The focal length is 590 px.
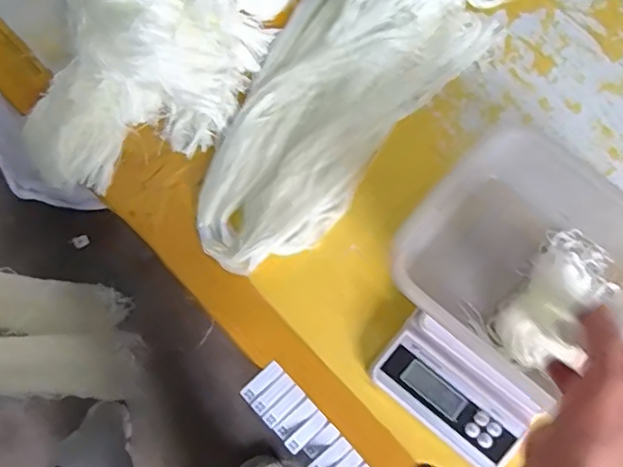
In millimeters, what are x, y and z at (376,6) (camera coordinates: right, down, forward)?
(70, -257, 682)

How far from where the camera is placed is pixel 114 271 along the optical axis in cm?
135.0

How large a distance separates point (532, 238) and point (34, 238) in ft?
3.61

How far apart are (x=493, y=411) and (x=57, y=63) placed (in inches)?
23.34

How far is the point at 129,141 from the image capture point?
25.55 inches

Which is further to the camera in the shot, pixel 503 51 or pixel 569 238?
pixel 503 51

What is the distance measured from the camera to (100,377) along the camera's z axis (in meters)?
0.74

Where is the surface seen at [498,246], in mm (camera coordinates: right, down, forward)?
(186, 13, 627)

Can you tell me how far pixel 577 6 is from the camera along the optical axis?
0.74m

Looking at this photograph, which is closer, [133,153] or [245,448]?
[133,153]

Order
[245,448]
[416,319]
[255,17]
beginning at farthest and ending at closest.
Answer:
[245,448] > [255,17] > [416,319]

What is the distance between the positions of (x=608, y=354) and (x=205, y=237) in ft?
1.30

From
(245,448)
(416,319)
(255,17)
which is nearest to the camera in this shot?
(416,319)

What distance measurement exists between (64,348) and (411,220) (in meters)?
0.38

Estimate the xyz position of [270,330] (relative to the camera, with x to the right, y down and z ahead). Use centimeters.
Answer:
(-4.8, 10.5, 64.4)

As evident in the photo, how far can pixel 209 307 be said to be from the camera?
0.63 metres

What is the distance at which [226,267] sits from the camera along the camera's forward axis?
625 mm

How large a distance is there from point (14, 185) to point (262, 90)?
33.46 inches

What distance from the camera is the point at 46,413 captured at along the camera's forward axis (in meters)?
1.23

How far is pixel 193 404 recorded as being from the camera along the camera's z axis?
1.24 m

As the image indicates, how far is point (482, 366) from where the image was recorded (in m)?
0.60

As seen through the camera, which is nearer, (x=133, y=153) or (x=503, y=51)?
(x=133, y=153)

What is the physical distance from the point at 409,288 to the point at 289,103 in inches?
9.83
